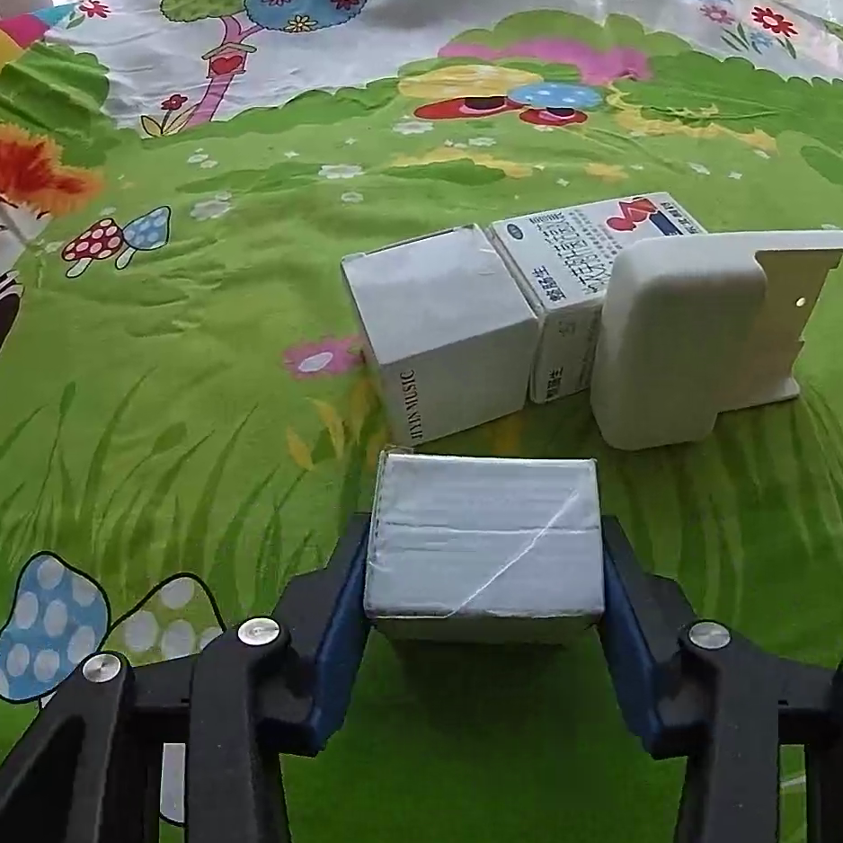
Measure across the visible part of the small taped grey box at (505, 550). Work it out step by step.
Physical size ≈ 4.5 cm
Opposite edges: (366, 545), (604, 555)
Size in the image = √((604 − 366)² + (555 − 545)²) = 238 px
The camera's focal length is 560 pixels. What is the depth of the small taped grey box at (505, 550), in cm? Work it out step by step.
Distance from the camera = focal length × physical size ÷ size in the image = 560 × 4.5 ÷ 238 = 10.6 cm
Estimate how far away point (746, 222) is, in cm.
23.1
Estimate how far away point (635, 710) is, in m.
0.072
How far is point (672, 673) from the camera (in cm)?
7.1
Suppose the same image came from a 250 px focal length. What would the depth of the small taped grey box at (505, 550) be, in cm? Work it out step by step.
Distance from the camera = focal length × physical size ÷ size in the image = 250 × 4.5 ÷ 238 = 4.7 cm
